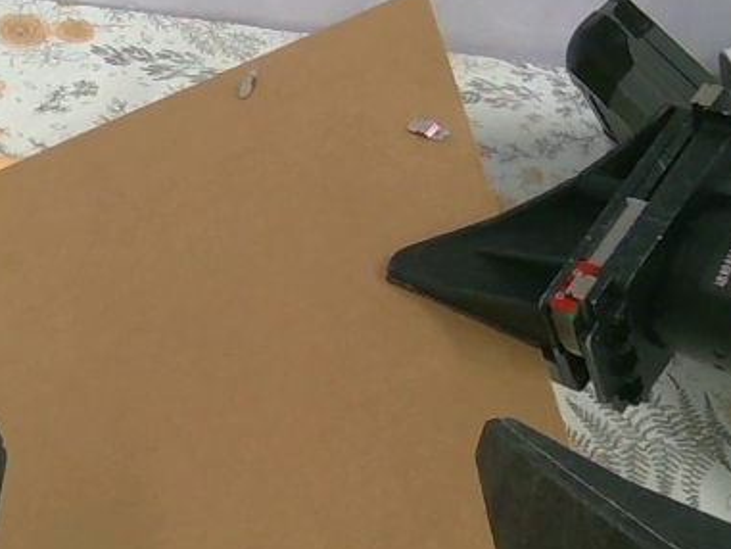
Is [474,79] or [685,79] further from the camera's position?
[474,79]

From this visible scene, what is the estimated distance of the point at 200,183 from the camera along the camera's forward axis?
0.424 meters

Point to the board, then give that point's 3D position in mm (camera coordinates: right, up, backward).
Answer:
(208, 334), at (-71, -27, -365)

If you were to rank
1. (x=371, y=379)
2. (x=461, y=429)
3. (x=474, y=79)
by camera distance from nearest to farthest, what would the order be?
(x=461, y=429) < (x=371, y=379) < (x=474, y=79)

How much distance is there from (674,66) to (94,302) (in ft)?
1.141

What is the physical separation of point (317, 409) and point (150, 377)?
0.087 meters

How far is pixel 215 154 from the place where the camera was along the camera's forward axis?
433 mm

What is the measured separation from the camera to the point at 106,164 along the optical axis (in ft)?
1.528

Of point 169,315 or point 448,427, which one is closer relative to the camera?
point 448,427

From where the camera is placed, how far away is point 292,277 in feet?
1.201

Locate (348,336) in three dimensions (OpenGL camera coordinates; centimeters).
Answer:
(-0.8, -2.6, -33.9)

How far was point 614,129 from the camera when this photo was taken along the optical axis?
551mm

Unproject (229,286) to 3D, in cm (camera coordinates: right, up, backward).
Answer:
(-6.4, -0.6, -37.6)

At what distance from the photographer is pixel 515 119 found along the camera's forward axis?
723 millimetres

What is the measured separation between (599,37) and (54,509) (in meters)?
0.402

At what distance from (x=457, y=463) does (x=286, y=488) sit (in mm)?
65

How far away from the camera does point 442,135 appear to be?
0.382 m

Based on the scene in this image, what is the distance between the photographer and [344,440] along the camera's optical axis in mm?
313
